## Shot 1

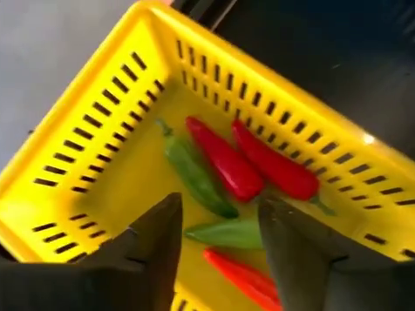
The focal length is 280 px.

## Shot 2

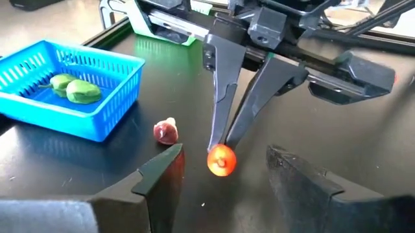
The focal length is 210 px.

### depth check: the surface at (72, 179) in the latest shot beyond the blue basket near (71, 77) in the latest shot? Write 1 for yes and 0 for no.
0

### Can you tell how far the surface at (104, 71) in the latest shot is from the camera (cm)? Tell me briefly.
Depth: 29 cm.

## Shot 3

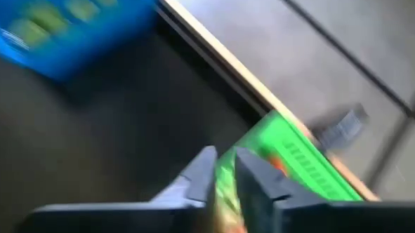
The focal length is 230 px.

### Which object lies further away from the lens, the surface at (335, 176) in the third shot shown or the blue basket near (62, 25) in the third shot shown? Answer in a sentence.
The blue basket near (62, 25) in the third shot shown is the farther one.

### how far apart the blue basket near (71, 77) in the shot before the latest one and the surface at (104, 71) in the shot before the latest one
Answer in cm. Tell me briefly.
Looks like 4 cm.

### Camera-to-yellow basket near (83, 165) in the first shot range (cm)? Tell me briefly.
Its depth is about 14 cm.

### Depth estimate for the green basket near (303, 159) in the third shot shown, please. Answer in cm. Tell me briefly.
Its depth is about 21 cm.

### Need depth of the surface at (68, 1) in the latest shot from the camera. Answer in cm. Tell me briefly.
Its depth is about 24 cm.

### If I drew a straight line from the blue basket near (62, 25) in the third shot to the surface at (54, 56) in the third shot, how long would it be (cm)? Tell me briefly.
Roughly 5 cm.

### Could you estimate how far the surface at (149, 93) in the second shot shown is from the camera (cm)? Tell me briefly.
Estimated at 31 cm.

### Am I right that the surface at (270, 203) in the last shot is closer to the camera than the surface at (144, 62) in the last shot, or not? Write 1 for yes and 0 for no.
1

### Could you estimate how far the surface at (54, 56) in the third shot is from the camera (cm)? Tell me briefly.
I'd say 21 cm.

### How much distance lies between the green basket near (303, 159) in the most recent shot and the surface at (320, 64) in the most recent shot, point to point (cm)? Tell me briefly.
I get 75 cm.

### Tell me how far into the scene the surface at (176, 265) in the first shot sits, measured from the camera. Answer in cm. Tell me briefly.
Around 9 cm.

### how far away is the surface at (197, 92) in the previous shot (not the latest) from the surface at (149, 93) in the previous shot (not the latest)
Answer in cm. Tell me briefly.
Straight line: 7 cm.

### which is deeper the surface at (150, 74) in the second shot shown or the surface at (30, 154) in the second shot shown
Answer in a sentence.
The surface at (150, 74) in the second shot shown is farther.

